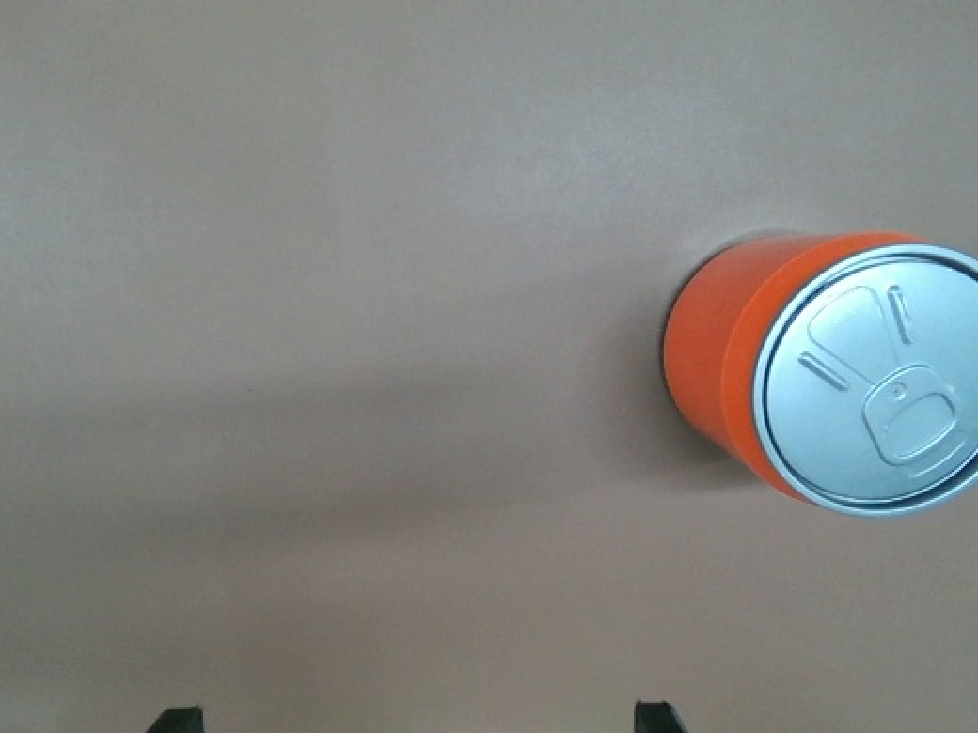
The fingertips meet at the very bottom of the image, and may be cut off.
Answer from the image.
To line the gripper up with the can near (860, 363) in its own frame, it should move 0.24 m right and 0.08 m up.
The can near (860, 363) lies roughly 0.37 m from the fingertips.
